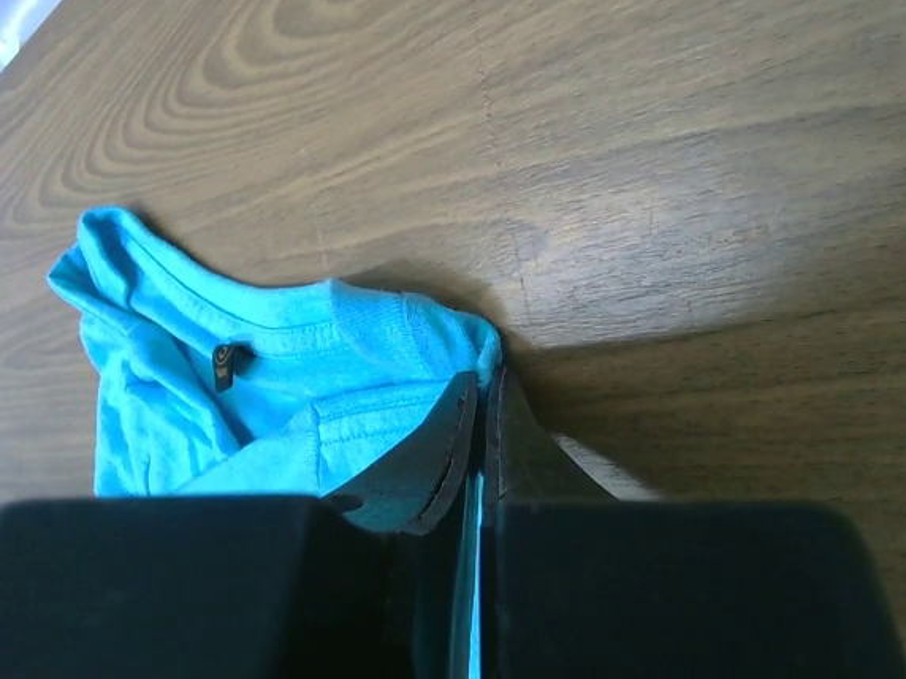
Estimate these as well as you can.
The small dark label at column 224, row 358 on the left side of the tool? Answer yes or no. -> Yes.
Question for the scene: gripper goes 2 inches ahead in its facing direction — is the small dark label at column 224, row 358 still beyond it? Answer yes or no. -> No.
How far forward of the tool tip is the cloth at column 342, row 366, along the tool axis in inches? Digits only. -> 0.7
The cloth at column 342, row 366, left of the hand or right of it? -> left
